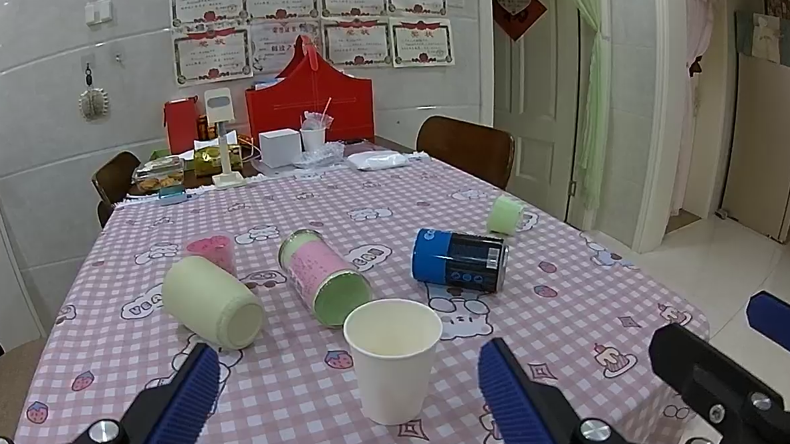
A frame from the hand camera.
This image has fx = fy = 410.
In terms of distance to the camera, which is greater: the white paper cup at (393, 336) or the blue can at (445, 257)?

My answer is the blue can.

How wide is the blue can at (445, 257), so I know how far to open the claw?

That'd be about 6.2 cm.

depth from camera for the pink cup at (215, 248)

48.4 cm or so.

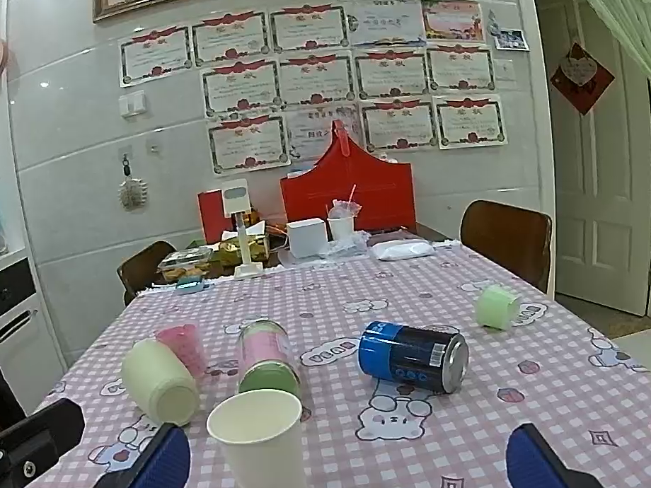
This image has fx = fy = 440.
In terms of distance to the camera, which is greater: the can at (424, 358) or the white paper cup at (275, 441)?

My answer is the can.

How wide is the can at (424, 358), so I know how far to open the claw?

That'd be about 5.9 cm.

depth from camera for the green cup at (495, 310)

57.0 cm or so.

